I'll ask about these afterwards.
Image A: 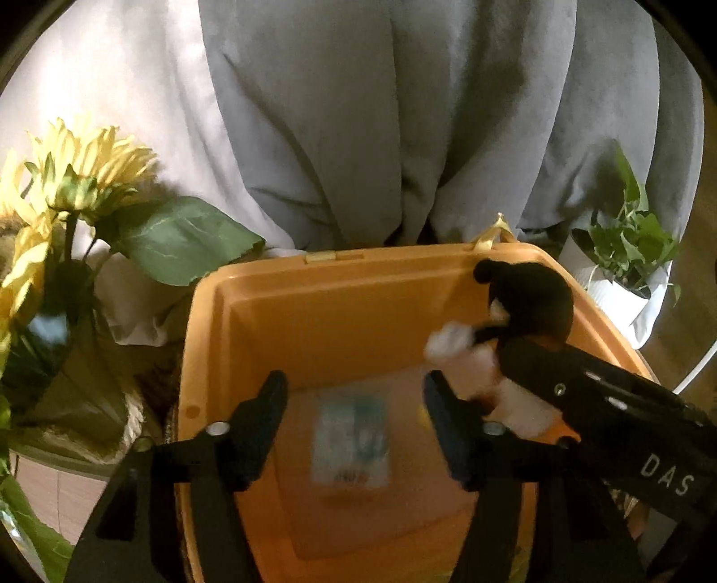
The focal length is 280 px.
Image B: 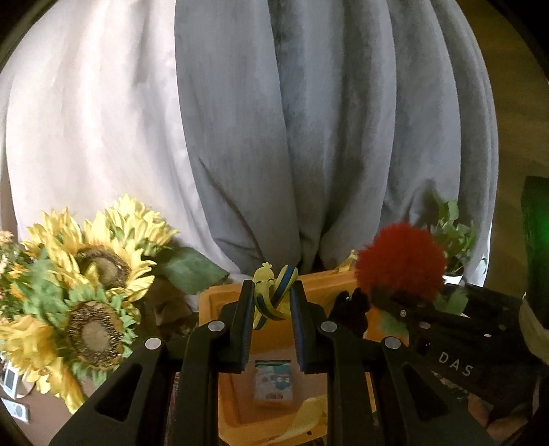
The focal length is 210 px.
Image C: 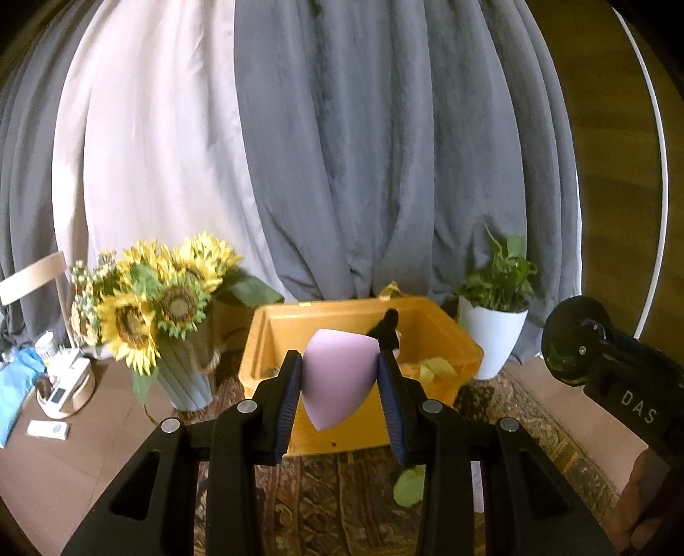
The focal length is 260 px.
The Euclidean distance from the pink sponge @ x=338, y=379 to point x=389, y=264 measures 38.7 centimeters.
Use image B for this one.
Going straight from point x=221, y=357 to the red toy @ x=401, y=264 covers 12.4 centimeters.
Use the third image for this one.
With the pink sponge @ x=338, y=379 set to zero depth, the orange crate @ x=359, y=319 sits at 31.9 centimeters.
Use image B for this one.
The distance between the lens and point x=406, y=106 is 29.5 centimeters.
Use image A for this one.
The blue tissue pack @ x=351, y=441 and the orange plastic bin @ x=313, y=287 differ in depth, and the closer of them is the orange plastic bin.
